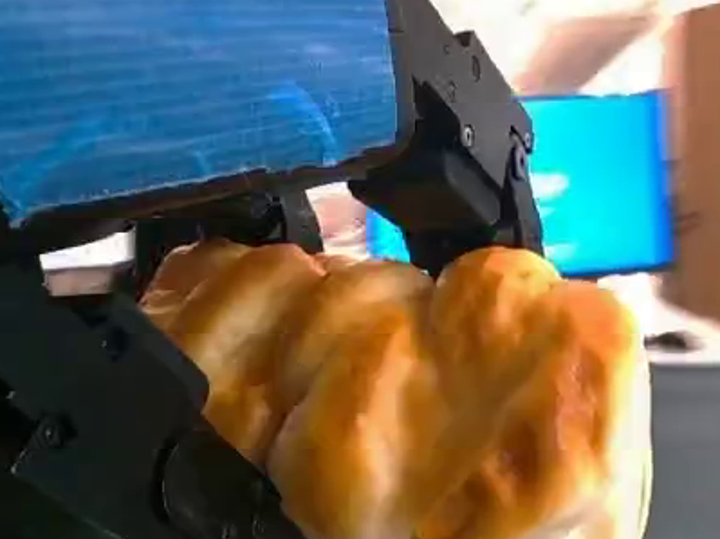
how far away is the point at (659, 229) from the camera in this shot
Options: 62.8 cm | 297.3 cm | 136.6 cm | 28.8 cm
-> 136.6 cm
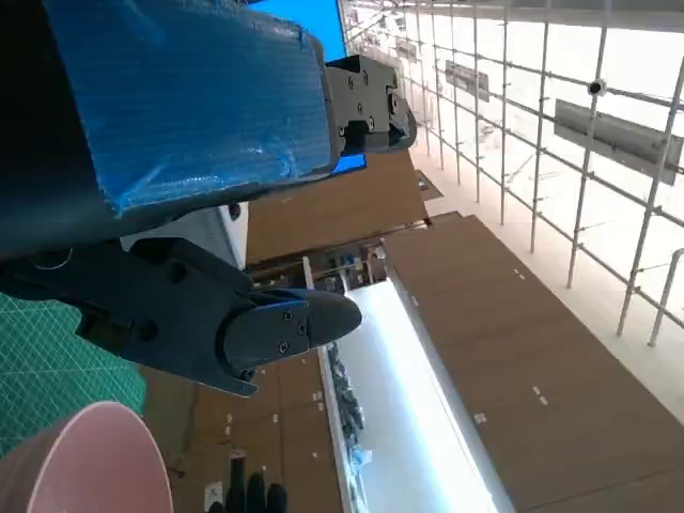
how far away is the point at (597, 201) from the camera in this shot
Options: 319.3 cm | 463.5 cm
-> 319.3 cm
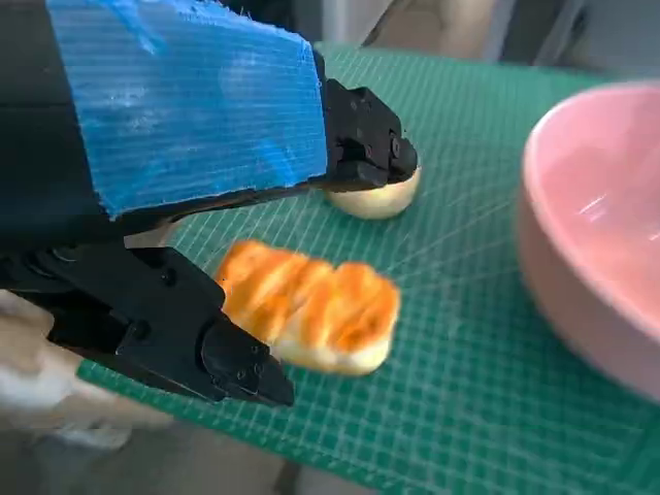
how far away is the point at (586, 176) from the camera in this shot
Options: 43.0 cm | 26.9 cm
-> 26.9 cm
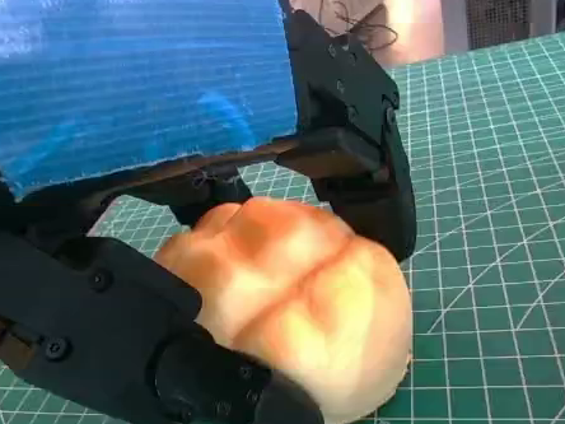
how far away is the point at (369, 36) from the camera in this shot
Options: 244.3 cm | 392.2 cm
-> 244.3 cm
